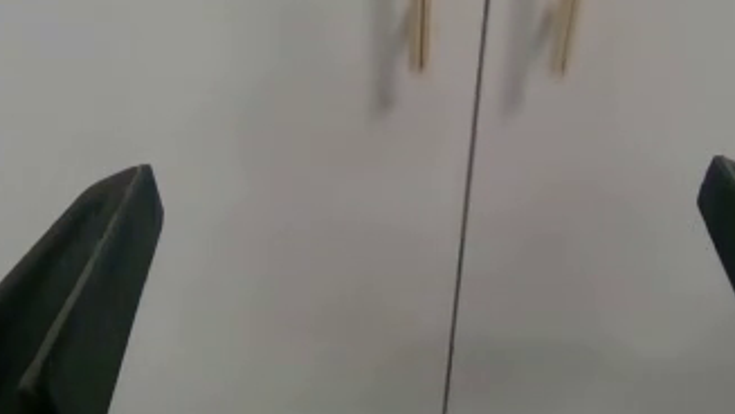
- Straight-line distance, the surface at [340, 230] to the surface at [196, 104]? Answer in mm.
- Approximately 138 mm.
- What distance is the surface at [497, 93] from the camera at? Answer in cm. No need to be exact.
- Approximately 44 cm.
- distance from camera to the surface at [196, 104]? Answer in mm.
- Approximately 451 mm.
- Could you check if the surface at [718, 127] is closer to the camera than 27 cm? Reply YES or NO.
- NO.
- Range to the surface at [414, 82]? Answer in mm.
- Approximately 438 mm.
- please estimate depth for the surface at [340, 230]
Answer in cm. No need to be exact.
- Approximately 53 cm.
